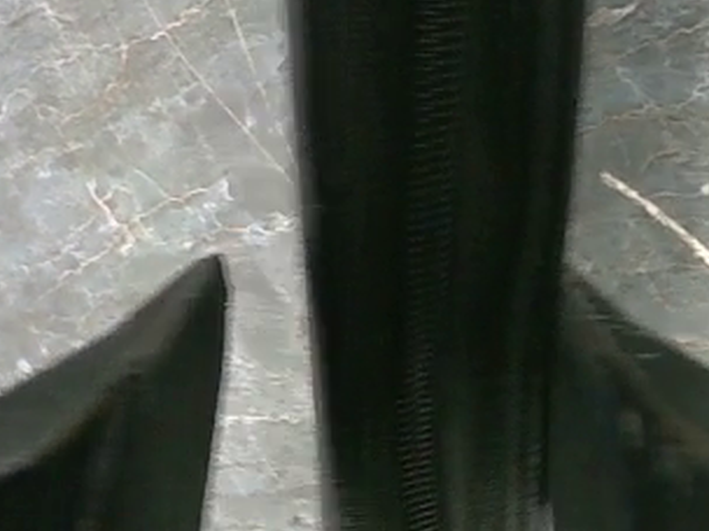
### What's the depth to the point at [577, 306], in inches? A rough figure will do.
The camera is 5 inches from the point at [577, 306].

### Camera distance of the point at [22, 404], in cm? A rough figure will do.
Depth: 9 centimetres.

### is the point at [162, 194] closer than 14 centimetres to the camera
No.

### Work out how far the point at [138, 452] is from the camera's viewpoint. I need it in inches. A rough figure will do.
The depth is 4 inches.

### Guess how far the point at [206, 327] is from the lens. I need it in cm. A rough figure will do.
It's roughly 13 centimetres from the lens.

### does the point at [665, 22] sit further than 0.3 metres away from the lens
No.

